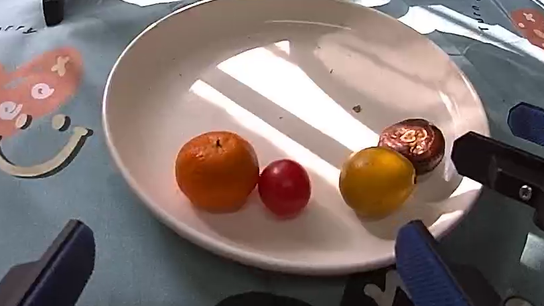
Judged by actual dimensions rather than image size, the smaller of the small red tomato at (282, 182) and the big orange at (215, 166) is the small red tomato.
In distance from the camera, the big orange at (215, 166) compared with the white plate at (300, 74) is closer.
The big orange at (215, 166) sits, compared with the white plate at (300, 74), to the left in the photo.
